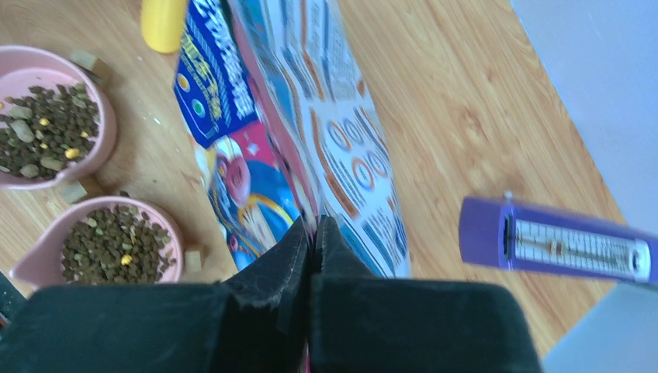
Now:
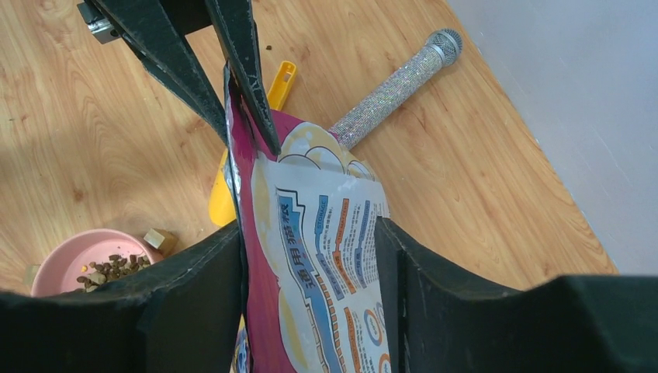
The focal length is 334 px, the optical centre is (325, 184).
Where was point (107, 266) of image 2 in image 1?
[30, 100]
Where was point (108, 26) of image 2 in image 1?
out of view
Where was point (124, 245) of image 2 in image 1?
[45, 74]
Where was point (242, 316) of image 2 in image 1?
on the gripper
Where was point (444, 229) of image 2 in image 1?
[398, 42]
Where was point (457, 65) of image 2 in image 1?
out of view
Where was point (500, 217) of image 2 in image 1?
[449, 28]
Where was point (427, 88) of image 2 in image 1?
out of view
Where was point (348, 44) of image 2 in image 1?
out of view
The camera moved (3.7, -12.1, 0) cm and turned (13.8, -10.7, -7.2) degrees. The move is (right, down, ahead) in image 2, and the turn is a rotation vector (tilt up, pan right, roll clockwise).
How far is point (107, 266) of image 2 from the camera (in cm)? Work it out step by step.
Same point in image 1: (30, 100)
Lens distortion: small
Corrected for the turn = (30, 100) rotated by (-13.8, 10.7, 7.2) degrees = (140, 160)
Disparity in y = 160 - 266 = -106 px
Pixels from centre = 160 - 184 = -24 px
Depth = (focal length * move down - pixels from centre * move ahead) / disparity = (334 * (-12.1) - (-24) * 0) / (-106) = (-4041.4 - 0) / (-106) = -4041.4 / (-106) = 38.1 cm
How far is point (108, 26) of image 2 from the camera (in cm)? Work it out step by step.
Same point in image 1: out of view, so can't triangulate
Depth ≈ 16.2 cm
